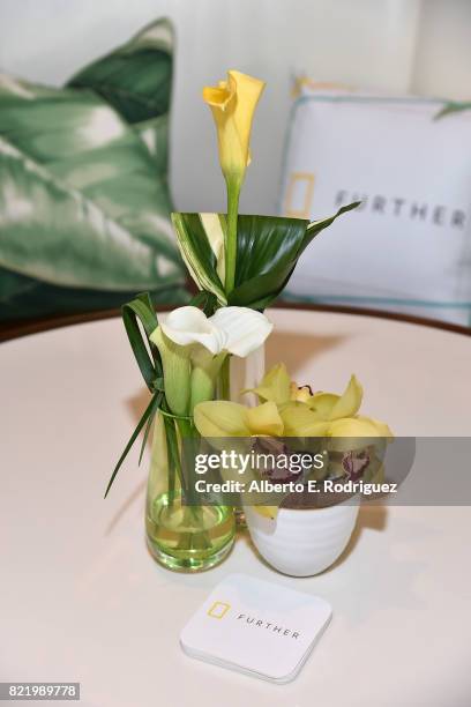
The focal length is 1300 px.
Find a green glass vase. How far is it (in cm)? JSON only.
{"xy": [179, 519], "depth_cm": 101.4}
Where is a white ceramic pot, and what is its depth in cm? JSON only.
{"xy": [303, 537], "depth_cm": 96.4}
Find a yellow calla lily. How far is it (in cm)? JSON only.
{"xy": [233, 147], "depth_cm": 97.3}
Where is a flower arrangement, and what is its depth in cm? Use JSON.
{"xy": [219, 337], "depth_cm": 93.3}
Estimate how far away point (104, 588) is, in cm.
99.6
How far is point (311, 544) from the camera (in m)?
0.97
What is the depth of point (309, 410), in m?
0.96
